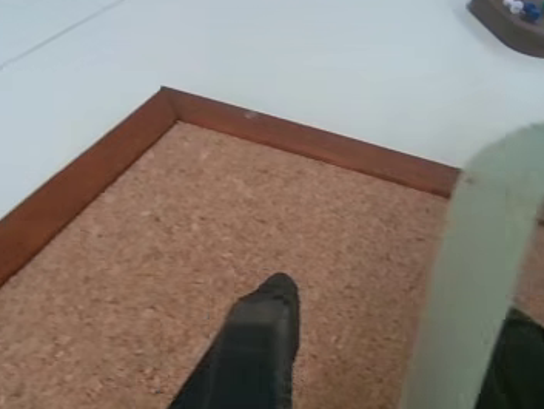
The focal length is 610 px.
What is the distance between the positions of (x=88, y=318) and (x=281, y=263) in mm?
57

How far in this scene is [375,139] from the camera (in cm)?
26.0

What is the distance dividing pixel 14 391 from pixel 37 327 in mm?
20

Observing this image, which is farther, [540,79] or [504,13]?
[504,13]

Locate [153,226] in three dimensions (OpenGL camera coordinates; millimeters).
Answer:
(-37, -7, -193)

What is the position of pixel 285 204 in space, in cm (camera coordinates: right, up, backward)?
(0.5, 0.0, -20.7)

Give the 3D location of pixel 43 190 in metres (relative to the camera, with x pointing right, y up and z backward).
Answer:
(-0.073, 0.004, -0.201)

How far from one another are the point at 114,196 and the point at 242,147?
5.3cm

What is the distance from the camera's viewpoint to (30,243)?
182 mm

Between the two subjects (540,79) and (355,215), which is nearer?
(355,215)

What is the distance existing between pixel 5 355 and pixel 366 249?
0.349 feet

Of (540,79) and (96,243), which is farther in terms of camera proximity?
(540,79)

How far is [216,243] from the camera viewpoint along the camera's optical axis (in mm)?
189

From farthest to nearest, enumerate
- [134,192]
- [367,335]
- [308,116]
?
[308,116] > [134,192] > [367,335]

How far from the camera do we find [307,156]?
0.231 metres

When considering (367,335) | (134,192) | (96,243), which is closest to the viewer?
(367,335)

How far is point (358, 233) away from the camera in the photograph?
0.647 feet

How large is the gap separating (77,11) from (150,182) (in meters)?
0.178

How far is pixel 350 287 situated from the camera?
6.95 inches

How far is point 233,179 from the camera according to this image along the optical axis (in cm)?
21.6

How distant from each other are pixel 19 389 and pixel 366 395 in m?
0.083

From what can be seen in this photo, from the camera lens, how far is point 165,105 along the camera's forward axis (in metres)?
0.250

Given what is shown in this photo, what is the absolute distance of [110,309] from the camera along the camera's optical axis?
165 mm
